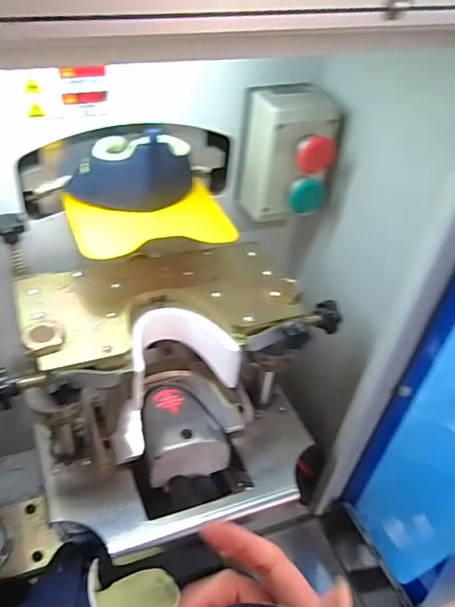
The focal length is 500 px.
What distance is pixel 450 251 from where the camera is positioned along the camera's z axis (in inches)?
17.33

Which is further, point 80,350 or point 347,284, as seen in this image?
point 347,284

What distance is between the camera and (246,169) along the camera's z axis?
0.59 m

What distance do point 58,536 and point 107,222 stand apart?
431 millimetres

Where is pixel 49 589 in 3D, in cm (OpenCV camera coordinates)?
(-18.7, 29.9, 48.9)

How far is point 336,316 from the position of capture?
1.767 feet

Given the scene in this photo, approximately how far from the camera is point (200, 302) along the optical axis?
524mm

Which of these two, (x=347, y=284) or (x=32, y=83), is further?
(x=347, y=284)

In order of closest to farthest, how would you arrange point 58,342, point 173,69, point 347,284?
point 58,342
point 173,69
point 347,284

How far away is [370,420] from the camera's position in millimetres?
588

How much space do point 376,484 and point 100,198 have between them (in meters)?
0.47

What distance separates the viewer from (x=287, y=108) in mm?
513

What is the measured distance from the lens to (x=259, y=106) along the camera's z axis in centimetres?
53.3

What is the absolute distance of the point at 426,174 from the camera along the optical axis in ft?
1.45

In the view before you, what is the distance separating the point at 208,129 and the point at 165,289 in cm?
18.5

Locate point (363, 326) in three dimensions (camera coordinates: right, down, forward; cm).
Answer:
(15.1, 2.8, 58.5)

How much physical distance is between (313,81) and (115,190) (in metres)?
0.24

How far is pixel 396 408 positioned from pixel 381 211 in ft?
0.69

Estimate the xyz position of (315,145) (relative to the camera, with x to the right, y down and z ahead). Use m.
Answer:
(0.084, -0.156, 0.521)

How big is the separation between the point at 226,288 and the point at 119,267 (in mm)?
122

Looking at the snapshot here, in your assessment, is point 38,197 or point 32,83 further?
point 38,197

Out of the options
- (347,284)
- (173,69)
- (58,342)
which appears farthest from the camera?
(347,284)

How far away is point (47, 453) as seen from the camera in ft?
1.80
